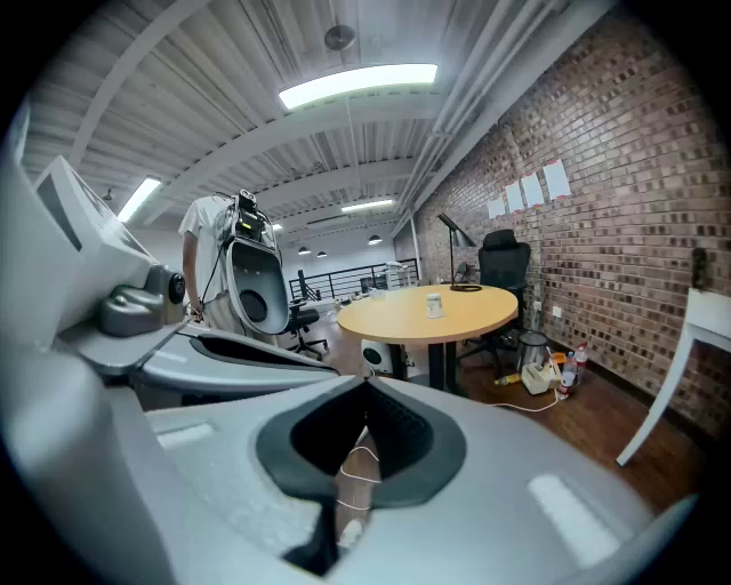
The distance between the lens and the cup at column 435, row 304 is 0.67 metres.
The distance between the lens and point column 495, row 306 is 0.64 metres.
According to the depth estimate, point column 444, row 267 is 3.69 metres from the camera.
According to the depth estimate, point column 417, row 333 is 0.56 metres from the camera.
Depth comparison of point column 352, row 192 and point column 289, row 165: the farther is point column 352, row 192.
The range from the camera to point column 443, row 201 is 3.11 metres.
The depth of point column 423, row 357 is 1.77 metres.
